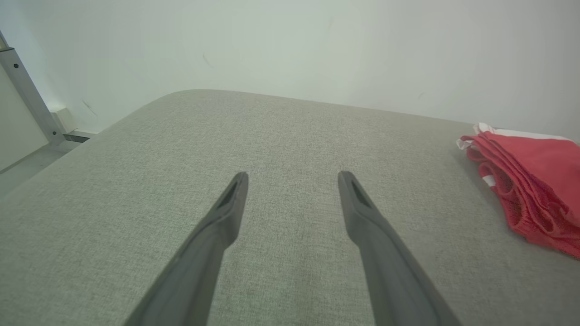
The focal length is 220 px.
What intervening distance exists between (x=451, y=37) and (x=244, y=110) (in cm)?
51.8

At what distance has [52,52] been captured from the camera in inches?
24.99

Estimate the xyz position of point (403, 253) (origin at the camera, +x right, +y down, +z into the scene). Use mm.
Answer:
(34, 25, 66)

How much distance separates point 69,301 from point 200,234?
16.0 centimetres

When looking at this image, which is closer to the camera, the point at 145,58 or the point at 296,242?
the point at 296,242

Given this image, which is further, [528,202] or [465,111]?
[465,111]

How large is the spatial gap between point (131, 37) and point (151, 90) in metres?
0.147

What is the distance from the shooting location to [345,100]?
0.616 m

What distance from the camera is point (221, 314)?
0.149 meters

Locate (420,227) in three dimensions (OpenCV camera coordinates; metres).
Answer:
(0.122, 0.052, 0.205)

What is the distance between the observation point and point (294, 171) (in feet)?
0.822

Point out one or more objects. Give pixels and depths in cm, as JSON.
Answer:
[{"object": "garment", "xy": [534, 180], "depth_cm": 20.4}]

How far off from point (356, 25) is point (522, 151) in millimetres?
441

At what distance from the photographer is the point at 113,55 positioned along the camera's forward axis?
0.621 meters

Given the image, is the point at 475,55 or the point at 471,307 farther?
the point at 475,55

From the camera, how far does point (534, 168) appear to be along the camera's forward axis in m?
0.212

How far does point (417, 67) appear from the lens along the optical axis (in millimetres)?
546

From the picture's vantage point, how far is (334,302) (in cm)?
15.8
